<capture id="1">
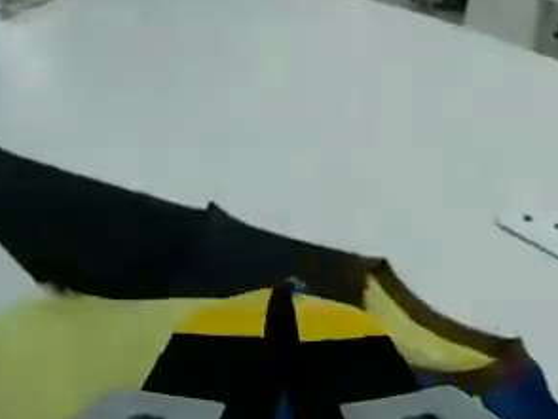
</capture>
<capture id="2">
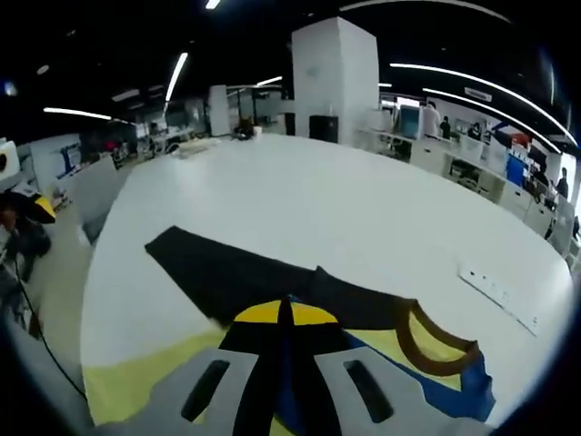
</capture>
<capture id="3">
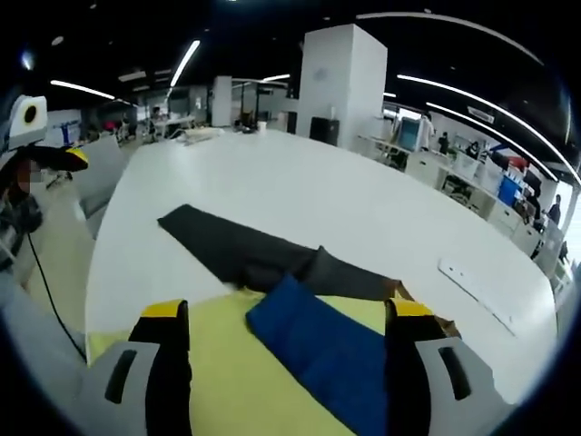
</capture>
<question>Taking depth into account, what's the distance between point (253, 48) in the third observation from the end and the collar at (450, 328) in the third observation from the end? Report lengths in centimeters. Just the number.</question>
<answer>54.9</answer>
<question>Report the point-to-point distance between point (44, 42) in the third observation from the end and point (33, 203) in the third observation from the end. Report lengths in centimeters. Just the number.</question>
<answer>54.6</answer>
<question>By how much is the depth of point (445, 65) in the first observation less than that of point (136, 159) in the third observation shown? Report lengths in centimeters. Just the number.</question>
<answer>15.7</answer>
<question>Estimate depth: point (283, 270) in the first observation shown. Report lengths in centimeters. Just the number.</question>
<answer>29.3</answer>
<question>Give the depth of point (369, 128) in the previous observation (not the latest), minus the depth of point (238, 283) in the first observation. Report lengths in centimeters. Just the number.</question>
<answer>191.0</answer>
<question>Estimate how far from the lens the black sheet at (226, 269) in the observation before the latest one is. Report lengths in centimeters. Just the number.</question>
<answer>26.4</answer>
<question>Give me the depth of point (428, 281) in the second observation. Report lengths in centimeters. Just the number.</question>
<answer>22.5</answer>
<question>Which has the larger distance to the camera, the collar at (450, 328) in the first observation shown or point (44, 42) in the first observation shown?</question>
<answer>point (44, 42) in the first observation shown</answer>
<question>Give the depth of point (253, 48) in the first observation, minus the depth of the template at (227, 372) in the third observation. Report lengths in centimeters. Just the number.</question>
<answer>49.8</answer>
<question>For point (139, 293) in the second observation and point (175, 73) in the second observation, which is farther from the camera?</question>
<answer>point (175, 73) in the second observation</answer>
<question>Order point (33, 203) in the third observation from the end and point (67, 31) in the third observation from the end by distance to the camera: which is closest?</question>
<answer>point (33, 203) in the third observation from the end</answer>
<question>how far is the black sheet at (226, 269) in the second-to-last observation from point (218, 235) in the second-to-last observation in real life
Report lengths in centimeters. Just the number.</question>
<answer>9.7</answer>
